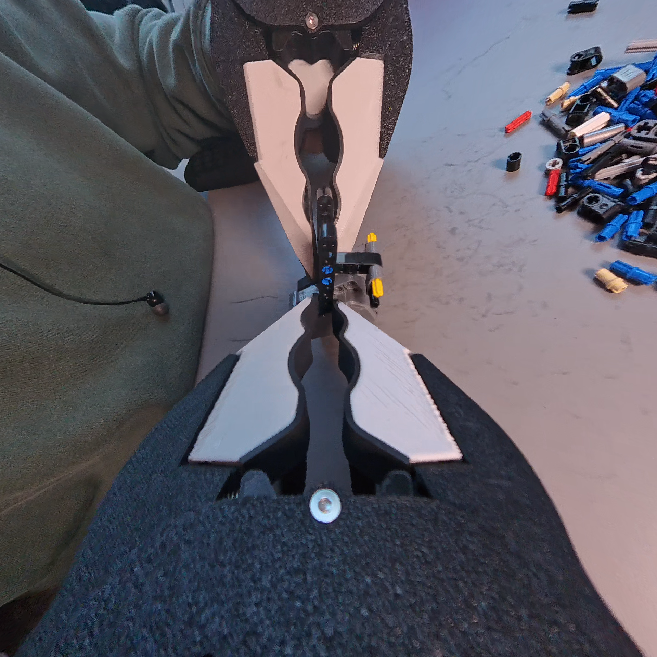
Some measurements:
What is the distance between the camera and point (419, 88)? Answer: It's about 23.4 centimeters away.
What's the depth of point (267, 90) in this frame? Answer: Point (267, 90) sits about 12.9 centimeters away.
Point (316, 410) is how far from the camera? Answer: It's roughly 17.8 centimeters from the lens.
Compute the depth of point (248, 406) in camera coordinates. Answer: Somewhere near 7.6 centimeters.
